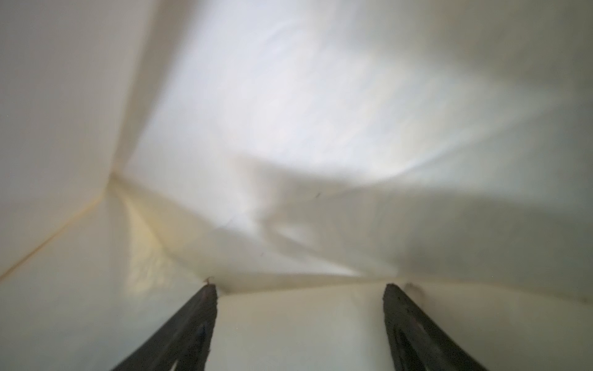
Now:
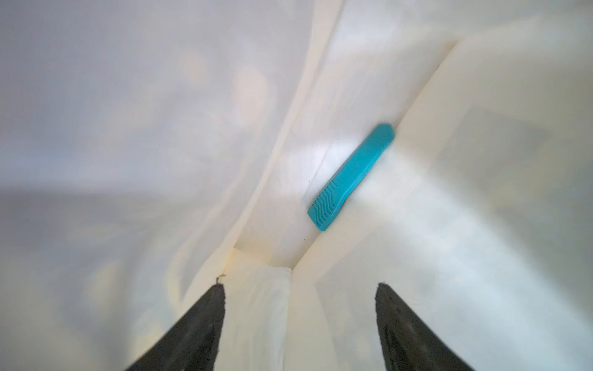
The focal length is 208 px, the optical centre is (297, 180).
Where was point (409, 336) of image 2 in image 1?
on the gripper
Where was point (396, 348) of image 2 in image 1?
on the gripper
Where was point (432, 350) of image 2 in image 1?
on the gripper
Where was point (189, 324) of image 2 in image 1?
on the gripper
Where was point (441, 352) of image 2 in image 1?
on the gripper
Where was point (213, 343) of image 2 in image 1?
on the gripper
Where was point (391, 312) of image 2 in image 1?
on the gripper
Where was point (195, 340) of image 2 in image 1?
on the gripper
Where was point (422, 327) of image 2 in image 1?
on the gripper
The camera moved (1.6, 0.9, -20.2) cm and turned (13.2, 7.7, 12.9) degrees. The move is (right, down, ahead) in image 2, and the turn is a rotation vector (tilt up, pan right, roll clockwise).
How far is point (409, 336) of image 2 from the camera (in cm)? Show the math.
In image 1: it moves with the camera, so can't triangulate
Depth by eye ≈ 6.8 cm
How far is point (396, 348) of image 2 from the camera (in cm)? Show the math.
In image 1: it moves with the camera, so can't triangulate
Depth by eye ≈ 8.0 cm
